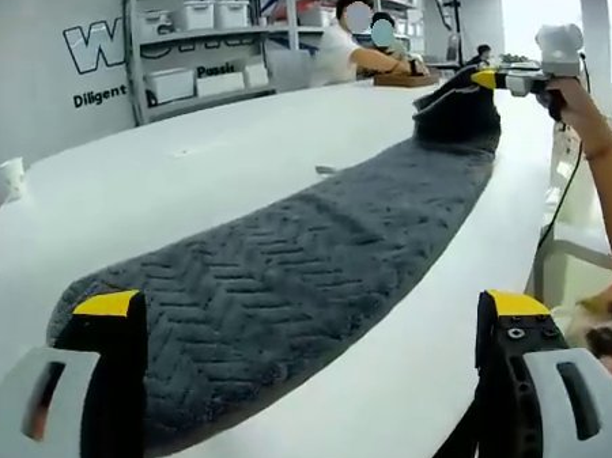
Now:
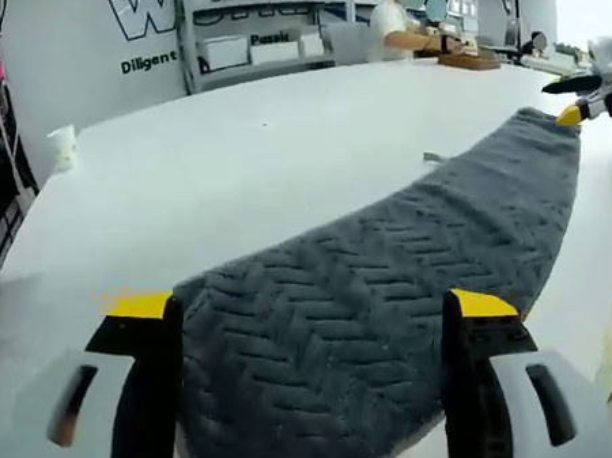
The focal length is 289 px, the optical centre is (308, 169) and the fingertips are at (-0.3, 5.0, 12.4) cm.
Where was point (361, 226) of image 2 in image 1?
[228, 232]
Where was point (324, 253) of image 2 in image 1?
[189, 255]
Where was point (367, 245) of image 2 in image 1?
[228, 248]
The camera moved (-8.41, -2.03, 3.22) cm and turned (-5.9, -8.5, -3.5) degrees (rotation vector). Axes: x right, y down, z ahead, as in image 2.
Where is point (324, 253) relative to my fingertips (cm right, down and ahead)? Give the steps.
Same point in image 1: (189, 255)
Lens distortion: too large to triangulate
Estimated depth ≈ 21.8 cm
Right of the camera ≈ 1.2 cm
Down from the camera ≈ 6.5 cm
Offset = (right, down, depth) − fingertips = (1.2, 6.5, 21.8) − (-0.3, 5.0, 12.4) = (1.5, 1.5, 9.4) cm
Between the fingers? no
